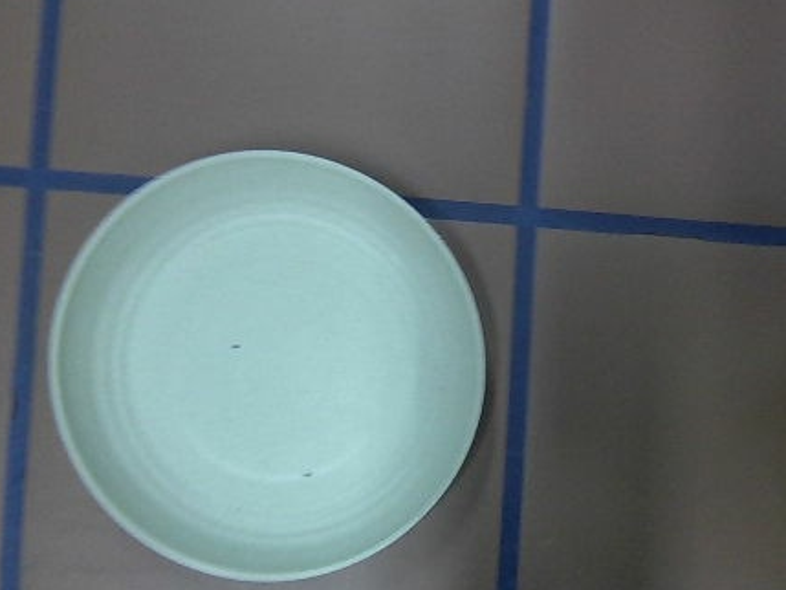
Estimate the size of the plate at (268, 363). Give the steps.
Actual size ≈ 20.0 cm
Opposite edges: (50, 366), (484, 366)
Size in pixels = 484 − 50 = 434 px
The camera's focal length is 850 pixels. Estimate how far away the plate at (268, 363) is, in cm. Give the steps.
Depth = focal length × actual size / size in pixels = 850 × 20.0 / 434 = 39.2 cm
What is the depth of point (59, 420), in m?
0.39
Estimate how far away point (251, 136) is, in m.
0.42
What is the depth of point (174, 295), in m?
0.41
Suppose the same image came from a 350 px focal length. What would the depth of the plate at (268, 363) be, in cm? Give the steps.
Depth = focal length × actual size / size in pixels = 350 × 20.0 / 434 = 16.1 cm
